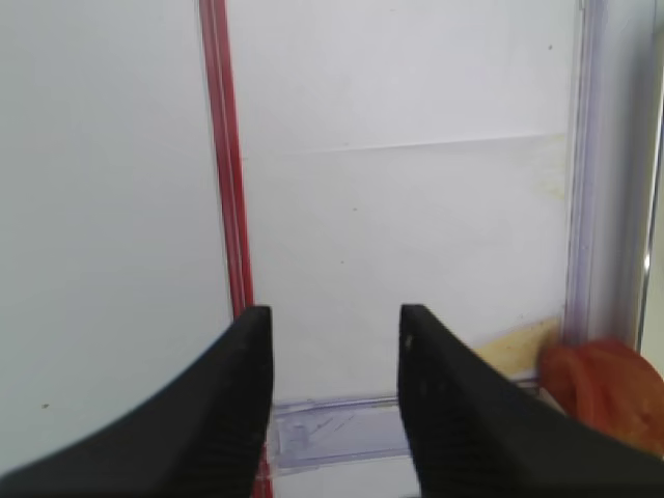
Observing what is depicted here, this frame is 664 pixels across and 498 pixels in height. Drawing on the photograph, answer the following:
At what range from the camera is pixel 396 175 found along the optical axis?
23.5 cm

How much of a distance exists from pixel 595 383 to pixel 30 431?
0.882 ft

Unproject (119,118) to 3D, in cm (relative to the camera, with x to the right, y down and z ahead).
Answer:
(-9.1, -4.5, 21.9)

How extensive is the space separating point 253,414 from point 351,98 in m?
0.159

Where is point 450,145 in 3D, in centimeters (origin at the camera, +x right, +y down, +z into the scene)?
(5.4, -3.6, 23.3)

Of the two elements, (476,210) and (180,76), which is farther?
(476,210)

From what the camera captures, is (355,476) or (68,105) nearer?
(68,105)

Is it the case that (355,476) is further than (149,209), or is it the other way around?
(355,476)

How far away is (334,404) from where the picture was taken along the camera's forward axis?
10.33 inches

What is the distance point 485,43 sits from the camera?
0.732ft

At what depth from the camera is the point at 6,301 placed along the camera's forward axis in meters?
0.235

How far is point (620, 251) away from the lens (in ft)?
0.830

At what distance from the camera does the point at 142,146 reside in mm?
222

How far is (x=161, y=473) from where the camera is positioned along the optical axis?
0.056 m

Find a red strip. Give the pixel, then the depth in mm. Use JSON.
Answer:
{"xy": [229, 157], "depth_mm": 227}

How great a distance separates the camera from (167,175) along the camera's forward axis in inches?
8.92

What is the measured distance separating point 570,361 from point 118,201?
0.218 m

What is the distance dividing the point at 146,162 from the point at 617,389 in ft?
0.752
